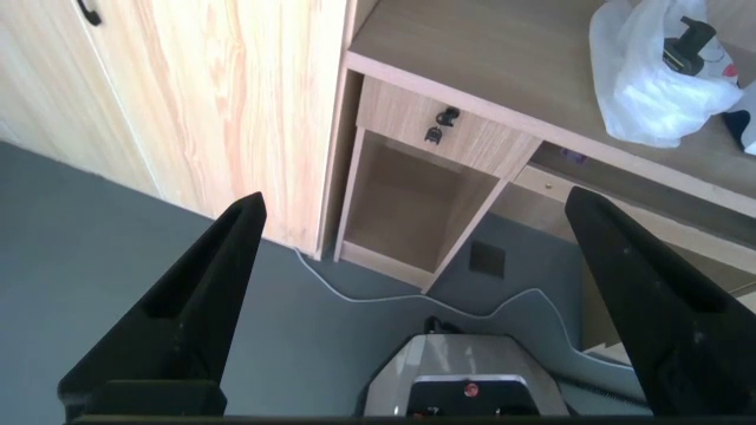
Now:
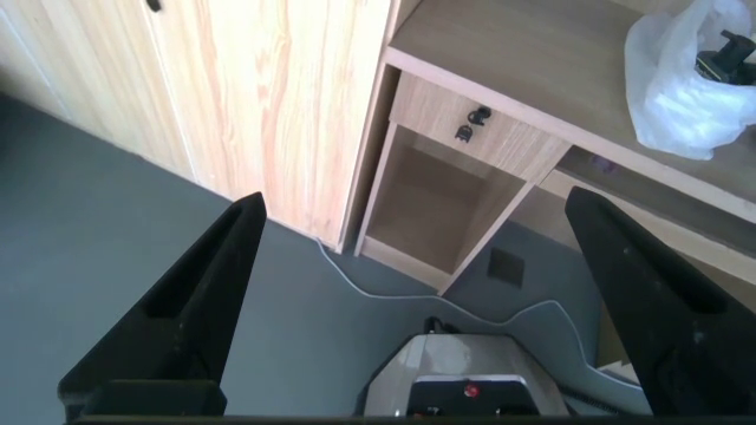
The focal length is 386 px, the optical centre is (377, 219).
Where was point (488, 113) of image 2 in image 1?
[456, 114]
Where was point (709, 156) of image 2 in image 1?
[676, 144]
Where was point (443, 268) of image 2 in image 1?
[425, 267]
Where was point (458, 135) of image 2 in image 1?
[428, 137]
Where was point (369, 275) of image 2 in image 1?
[350, 280]
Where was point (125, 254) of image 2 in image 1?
[93, 281]
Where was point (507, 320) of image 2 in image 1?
[492, 312]
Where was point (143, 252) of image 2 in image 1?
[112, 277]
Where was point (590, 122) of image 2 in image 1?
[559, 116]
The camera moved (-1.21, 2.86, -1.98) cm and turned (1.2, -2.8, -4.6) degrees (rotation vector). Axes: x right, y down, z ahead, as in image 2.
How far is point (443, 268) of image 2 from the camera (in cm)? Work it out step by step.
Match in image 1: (425, 267)
Lens distortion: small
Corrected for the turn = (425, 267) rotated by (-1.2, 2.8, 4.6) degrees = (440, 280)
Parallax in y = 280 - 268 = 12 px
Pixels from centre = 280 - 219 = 61 px
Depth = (focal length · move down - pixels from centre · move ahead) / parallax = (386 · 2.86 - 61 · (-1.98)) / 12 = (1103.96 - (-120.78)) / 12 = 1224.74 / 12 = 102.1 cm
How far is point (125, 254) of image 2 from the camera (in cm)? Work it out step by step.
Match in image 1: (93, 281)
Lens distortion: small
Corrected for the turn = (93, 281) rotated by (-1.2, 2.8, 4.6) degrees = (116, 266)
Parallax in y = 266 - 254 = 12 px
Pixels from centre = 266 - 219 = 47 px
Depth = (focal length · move down - pixels from centre · move ahead) / parallax = (386 · 2.86 - 47 · (-1.98)) / 12 = (1103.96 - (-93.06)) / 12 = 1197.02 / 12 = 99.8 cm
